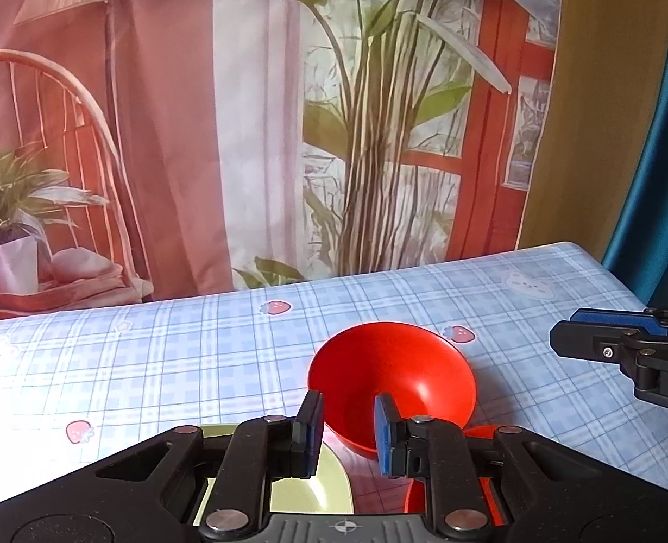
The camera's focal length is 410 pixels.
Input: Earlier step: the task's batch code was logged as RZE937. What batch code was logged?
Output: The logged batch code was RZE937.
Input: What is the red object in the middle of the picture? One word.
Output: Bowl
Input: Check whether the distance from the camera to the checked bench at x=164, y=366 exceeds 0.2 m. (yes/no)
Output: yes
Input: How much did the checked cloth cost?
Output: Can't tell from a photo.
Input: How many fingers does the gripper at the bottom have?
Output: The gripper has two fingers.
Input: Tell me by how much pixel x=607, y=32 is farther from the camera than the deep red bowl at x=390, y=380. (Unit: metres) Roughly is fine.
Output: roughly 0.06 m
